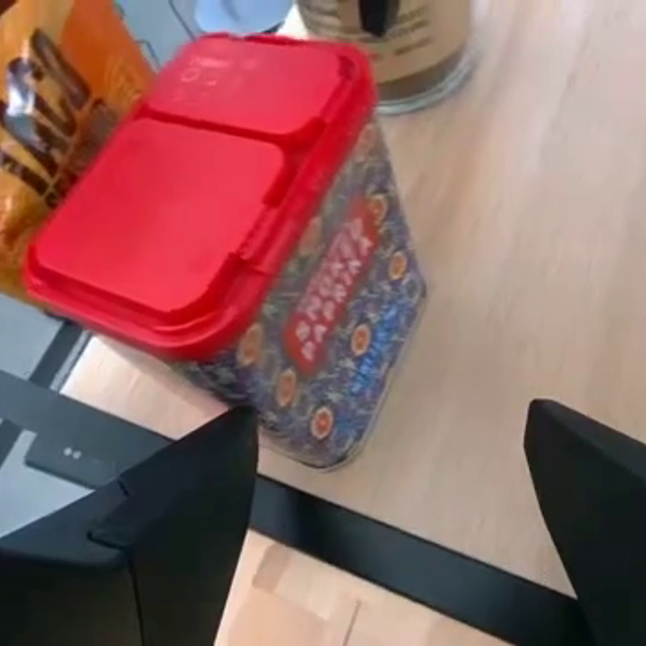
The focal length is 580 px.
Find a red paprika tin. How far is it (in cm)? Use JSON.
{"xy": [221, 252], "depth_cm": 8.6}
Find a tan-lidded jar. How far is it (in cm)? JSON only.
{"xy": [420, 54], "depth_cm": 18.1}
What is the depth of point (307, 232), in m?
0.098
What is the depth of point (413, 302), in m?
0.158
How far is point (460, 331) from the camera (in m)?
0.158
